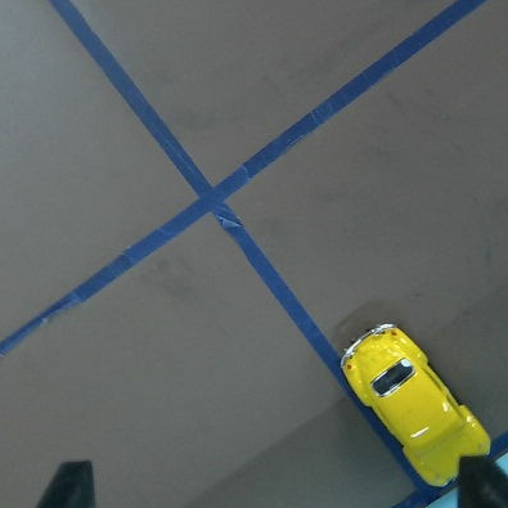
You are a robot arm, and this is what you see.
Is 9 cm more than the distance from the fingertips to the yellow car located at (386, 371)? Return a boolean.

False

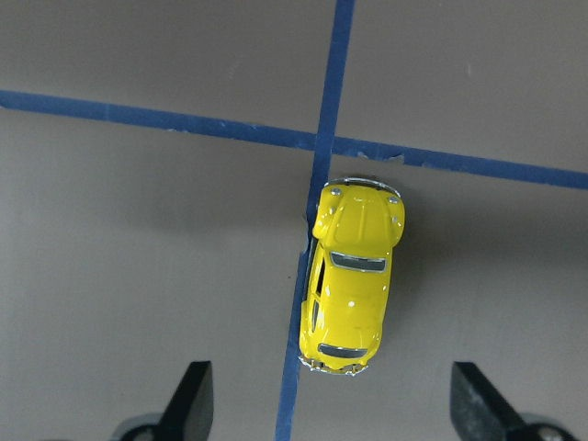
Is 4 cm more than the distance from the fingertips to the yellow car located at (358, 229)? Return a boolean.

False

